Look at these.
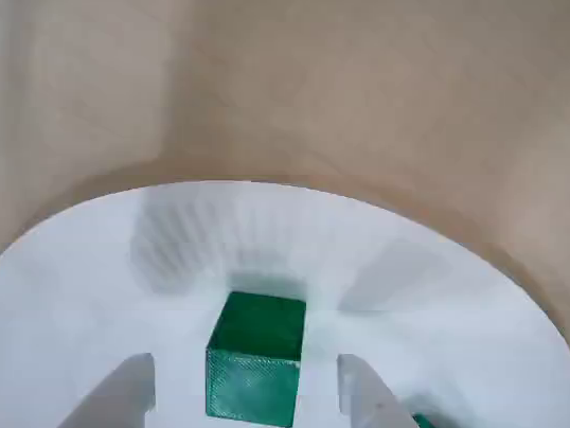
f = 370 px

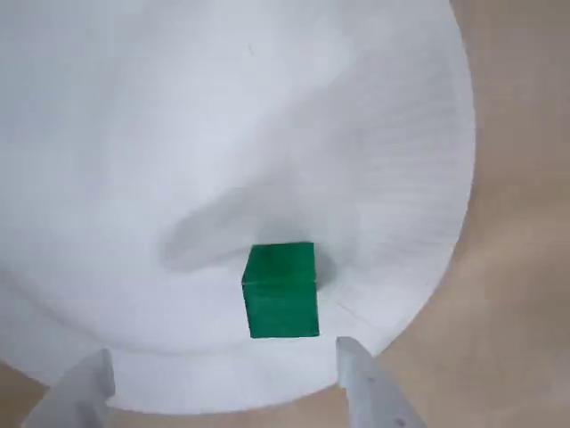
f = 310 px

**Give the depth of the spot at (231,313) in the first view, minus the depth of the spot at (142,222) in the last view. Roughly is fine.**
-2 cm

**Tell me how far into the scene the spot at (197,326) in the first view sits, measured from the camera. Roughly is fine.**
12 cm

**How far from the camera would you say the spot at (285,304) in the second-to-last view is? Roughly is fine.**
11 cm

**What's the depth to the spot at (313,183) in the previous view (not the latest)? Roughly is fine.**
10 cm

